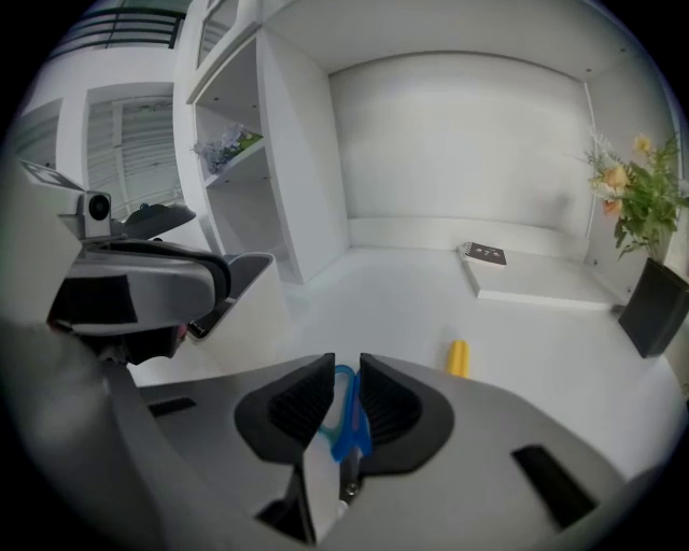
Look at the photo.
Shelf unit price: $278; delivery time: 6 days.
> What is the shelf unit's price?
The shelf unit's price is $278.
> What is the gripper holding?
Scissors with blue handles
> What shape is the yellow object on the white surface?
Long and narrow
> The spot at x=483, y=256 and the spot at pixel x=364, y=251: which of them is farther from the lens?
The spot at pixel x=364, y=251.
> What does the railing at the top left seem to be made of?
Dark metal
